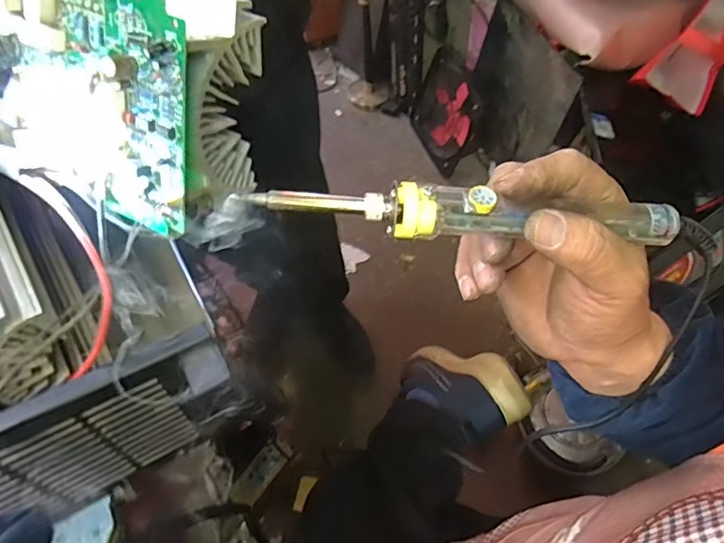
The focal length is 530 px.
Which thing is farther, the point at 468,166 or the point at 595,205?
the point at 468,166

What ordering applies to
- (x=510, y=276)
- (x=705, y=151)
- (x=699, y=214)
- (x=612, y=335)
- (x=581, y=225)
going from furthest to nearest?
(x=699, y=214) > (x=705, y=151) > (x=510, y=276) > (x=612, y=335) > (x=581, y=225)

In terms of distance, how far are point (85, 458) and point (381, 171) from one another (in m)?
1.449

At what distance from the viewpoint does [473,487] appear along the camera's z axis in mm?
1077

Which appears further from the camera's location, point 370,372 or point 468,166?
point 468,166

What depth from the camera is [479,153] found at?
1.672m

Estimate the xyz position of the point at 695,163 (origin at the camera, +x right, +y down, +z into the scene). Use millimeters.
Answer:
(773, -249, 1126)

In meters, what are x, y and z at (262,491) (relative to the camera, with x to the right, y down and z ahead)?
(-0.193, 0.449, 1.149)

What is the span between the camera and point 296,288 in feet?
4.426

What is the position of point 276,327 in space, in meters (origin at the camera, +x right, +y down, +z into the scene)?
(-0.195, 0.134, 1.332)

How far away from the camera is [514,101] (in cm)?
149.4

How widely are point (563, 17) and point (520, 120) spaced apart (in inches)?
12.23

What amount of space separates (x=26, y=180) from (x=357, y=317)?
106.9 centimetres

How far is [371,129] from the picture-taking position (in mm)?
1809

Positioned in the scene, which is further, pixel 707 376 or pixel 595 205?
pixel 707 376

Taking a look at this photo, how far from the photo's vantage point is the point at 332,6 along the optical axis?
190.7cm

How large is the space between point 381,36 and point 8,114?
5.095ft

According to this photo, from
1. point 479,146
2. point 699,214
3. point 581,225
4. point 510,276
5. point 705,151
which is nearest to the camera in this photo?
point 581,225

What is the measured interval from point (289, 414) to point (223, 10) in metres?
1.109

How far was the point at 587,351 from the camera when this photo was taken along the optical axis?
0.931 ft

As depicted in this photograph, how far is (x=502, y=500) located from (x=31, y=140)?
3.309ft

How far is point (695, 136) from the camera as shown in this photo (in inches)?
42.62

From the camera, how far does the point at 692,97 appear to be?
1040 mm
